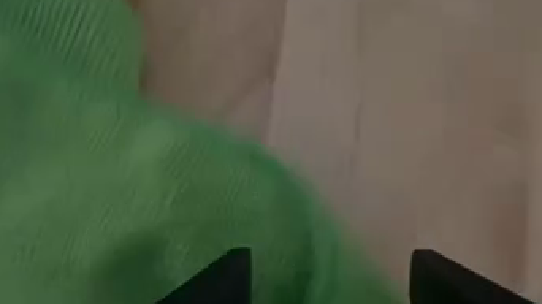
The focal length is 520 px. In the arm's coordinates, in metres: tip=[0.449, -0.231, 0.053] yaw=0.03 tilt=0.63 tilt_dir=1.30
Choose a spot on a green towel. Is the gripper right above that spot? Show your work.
Green towel: pixel (10, 201)
Spot straight below the gripper: (298, 291)
Gap right in the picture ≈ -0.080 m
Gap up in the picture ≈ 0.022 m
Picture right, in the arm's axes = (cos(yaw), sin(yaw)) = (cos(0.03), sin(0.03)) = (1.000, 0.030)
Picture up, in the arm's axes = (-sin(yaw), cos(yaw)) = (-0.030, 1.000)
Move = gap right × picture right + gap up × picture up = -0.080 × (1.000, 0.030) + 0.022 × (-0.030, 1.000) = (-0.081, 0.020) m
New position = tip + move = (0.449, -0.231) + (-0.081, 0.020) = (0.368, -0.211) m
Length of the move = √((-0.081)² + 0.020²) = 0.083 m
Lined up (within 0.02 m)? 0.083 ≥ 0.02, so no
